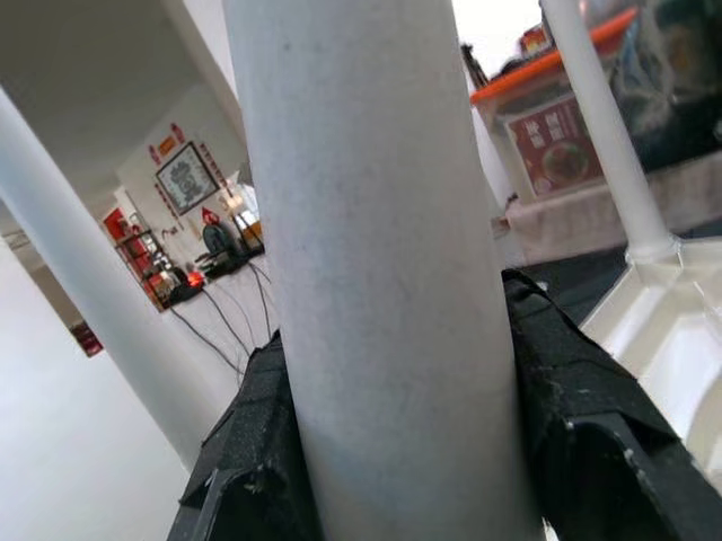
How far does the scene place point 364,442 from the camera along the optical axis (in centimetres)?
6.1

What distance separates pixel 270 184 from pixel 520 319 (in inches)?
1.74

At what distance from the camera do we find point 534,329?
0.071 metres

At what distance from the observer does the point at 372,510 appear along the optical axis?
6.2 cm

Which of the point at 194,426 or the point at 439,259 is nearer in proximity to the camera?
the point at 439,259

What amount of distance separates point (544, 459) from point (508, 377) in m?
0.011

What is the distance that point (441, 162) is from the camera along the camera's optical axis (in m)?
0.060

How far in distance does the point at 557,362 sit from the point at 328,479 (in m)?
0.036

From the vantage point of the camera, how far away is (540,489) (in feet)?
0.214

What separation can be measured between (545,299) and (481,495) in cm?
3.4

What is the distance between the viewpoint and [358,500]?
62 mm

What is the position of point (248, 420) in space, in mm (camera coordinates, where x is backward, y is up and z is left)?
(-64, -22, 16)

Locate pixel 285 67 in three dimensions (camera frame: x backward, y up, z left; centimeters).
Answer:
(-5.8, 2.5, 1.0)

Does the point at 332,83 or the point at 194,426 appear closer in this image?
the point at 332,83

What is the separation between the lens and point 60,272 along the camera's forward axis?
0.256 metres

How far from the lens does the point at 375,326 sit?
5.8 cm

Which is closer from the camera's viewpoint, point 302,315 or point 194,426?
point 302,315

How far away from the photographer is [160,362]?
0.278m

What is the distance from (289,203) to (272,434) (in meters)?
0.031

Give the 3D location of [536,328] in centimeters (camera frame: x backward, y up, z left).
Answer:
(-7.1, -1.0, -2.7)

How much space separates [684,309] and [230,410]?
499 mm
